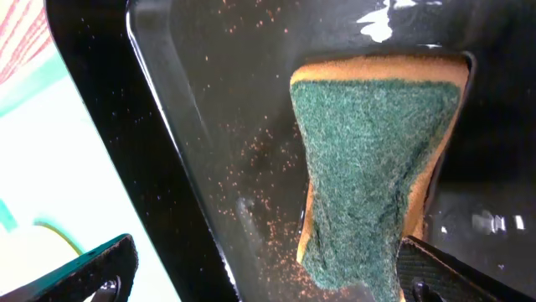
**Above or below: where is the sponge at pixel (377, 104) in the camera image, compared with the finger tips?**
above

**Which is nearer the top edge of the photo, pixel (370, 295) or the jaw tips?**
the jaw tips

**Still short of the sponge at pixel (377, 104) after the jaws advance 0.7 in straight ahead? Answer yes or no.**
no

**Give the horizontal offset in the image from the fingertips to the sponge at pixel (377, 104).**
0.033 m to the right

